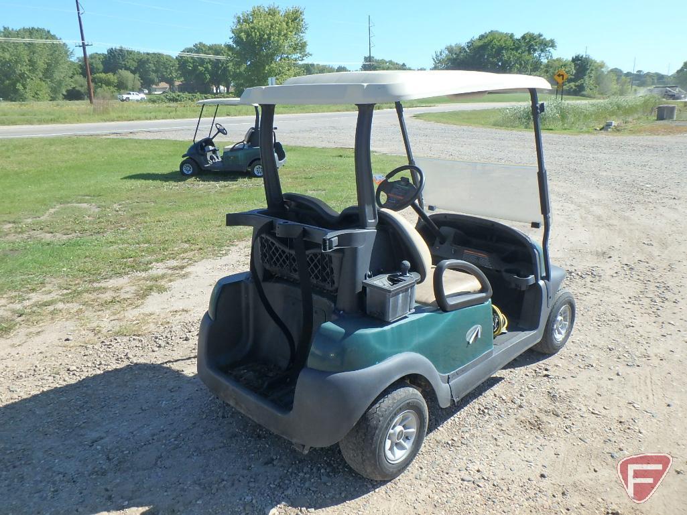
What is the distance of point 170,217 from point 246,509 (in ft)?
19.8

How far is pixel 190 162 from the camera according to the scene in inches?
453

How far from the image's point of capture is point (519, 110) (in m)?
25.7

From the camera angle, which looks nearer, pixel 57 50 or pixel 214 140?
pixel 214 140

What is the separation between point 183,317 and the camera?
450 centimetres

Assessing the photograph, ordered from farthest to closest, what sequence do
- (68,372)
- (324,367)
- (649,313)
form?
(649,313), (68,372), (324,367)

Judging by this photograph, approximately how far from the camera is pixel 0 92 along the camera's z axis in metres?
60.4

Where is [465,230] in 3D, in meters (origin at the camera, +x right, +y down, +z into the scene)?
(0.87, -0.20, 3.90)

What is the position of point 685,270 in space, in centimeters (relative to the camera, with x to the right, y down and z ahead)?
(352, 14, 561)

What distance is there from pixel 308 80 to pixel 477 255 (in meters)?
1.72

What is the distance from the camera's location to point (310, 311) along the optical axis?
8.73 feet

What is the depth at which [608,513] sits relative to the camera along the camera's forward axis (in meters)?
2.45

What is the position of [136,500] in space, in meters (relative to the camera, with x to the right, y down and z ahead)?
(-0.95, 1.12, 2.51)

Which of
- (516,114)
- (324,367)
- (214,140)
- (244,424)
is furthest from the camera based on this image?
(516,114)

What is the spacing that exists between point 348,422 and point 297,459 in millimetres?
557

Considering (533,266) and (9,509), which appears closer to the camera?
(9,509)

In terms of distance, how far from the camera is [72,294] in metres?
4.98

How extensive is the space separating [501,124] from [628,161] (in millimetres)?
12676

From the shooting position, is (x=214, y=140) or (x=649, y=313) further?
(x=214, y=140)

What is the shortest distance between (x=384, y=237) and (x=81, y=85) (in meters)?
73.1

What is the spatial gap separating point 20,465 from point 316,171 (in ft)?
31.1

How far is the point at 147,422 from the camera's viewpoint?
10.2 ft

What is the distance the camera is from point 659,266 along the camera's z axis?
5.74m
